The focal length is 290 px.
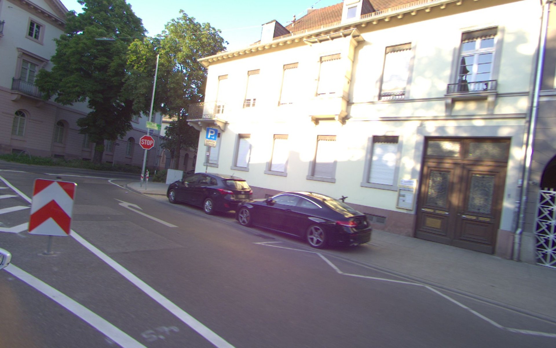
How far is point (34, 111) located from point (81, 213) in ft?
90.5

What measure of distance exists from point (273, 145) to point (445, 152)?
26.3 ft

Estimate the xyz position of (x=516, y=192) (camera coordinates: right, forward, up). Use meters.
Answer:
(7.32, 8.82, -0.32)

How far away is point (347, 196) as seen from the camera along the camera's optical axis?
12.3 m

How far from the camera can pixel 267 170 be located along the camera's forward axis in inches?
596

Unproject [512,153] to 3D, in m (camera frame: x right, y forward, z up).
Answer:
(7.32, 8.95, 0.86)

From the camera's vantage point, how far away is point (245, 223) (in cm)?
954

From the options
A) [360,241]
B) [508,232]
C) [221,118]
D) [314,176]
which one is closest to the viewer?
[360,241]

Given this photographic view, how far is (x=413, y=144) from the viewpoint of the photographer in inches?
425

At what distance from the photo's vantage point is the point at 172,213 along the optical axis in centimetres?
976

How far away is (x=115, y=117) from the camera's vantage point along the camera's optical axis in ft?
89.9

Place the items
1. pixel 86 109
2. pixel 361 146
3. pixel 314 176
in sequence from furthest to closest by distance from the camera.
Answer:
1. pixel 86 109
2. pixel 314 176
3. pixel 361 146

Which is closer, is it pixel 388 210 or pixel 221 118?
pixel 388 210

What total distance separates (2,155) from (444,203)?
30142 mm

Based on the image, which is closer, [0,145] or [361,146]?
[361,146]

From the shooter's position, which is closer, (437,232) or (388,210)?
(437,232)

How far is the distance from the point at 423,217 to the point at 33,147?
3348cm

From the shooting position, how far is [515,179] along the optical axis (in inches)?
349

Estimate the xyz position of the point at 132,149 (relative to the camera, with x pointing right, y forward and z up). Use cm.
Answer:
(-2030, 3953, 434)

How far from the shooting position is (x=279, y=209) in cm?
848

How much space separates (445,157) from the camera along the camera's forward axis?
10291mm

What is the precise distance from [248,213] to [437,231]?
681 cm

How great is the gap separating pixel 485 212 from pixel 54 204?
1137 cm
